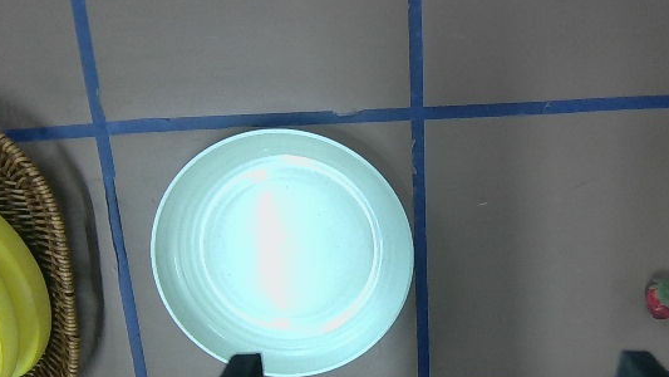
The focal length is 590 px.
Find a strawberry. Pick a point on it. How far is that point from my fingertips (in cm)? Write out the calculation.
Where the fingertips would meet: at (439, 368), depth: about 15.9 cm
Strawberry: at (667, 295), depth: about 47.3 cm
Forward = object depth - fingertip depth = 47.3 - 15.9 = 31.4 cm
Right of the fingertips: about 20.6 cm
Down from the fingertips: about 1.8 cm
Total distance = sqrt(forward^2 + right^2 + down^2) = sqrt(31.4^2 + 20.6^2 + 1.8^2) = 37.6 cm
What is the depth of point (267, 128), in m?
0.446
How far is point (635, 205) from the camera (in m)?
0.472
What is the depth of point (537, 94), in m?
0.446
